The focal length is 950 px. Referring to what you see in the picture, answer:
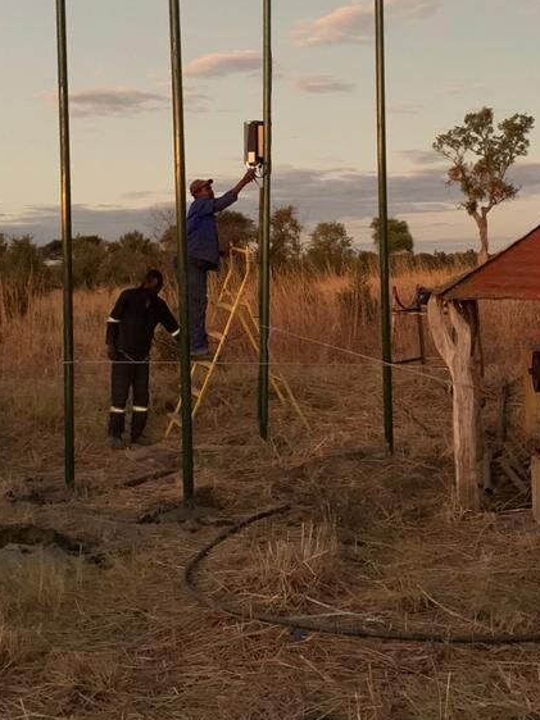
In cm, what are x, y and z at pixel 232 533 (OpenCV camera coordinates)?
(-25, 117, 672)

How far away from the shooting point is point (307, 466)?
846cm

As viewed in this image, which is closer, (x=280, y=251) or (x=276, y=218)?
(x=280, y=251)

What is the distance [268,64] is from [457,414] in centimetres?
453

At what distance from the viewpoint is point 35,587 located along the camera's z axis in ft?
17.8

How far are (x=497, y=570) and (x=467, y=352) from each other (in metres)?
1.64

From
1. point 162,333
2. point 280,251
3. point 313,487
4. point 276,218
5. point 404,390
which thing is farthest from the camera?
point 276,218

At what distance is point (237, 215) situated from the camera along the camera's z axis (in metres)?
33.1

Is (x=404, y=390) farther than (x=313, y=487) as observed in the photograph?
Yes

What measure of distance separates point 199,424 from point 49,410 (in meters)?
1.76

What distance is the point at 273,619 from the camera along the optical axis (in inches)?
193

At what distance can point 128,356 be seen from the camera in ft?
32.3

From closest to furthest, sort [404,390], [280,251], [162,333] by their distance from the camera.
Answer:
1. [404,390]
2. [162,333]
3. [280,251]

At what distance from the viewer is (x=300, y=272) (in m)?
17.3

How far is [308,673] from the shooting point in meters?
4.30

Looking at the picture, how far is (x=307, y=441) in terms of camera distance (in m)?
9.52

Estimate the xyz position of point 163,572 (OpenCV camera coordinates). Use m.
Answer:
(-0.64, 1.26, 5.98)

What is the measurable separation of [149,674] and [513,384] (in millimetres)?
6882

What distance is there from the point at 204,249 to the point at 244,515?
360 centimetres

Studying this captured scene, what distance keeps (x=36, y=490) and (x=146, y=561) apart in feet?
8.55

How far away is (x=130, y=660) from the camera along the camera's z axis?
4536 mm

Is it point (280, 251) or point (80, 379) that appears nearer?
point (80, 379)

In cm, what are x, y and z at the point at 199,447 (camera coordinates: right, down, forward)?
(-69, 85, 959)
